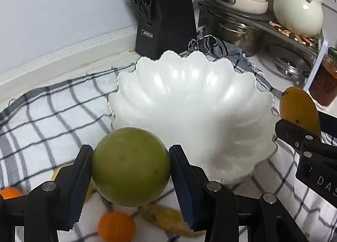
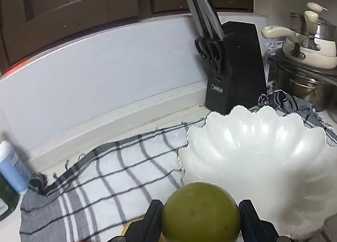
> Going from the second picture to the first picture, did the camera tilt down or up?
down
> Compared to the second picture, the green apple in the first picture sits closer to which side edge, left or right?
left
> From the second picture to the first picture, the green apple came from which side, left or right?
right
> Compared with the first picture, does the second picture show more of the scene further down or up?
up
